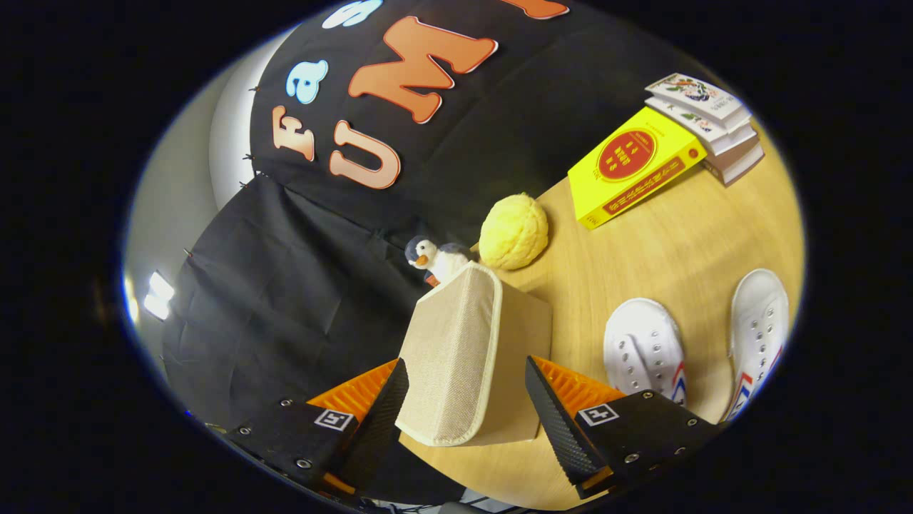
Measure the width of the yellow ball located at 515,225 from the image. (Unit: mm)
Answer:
Approx. 135 millimeters.
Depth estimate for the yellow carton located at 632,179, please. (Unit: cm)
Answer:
Approx. 26.1 centimeters.
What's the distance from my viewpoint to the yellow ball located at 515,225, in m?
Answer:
Approx. 0.427 meters.
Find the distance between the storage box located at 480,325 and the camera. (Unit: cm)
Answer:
Approx. 26.0 centimeters.
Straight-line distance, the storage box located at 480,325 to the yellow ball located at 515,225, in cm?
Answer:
Approx. 24.7 centimeters.
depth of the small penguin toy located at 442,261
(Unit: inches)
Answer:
Approx. 26.0 inches.
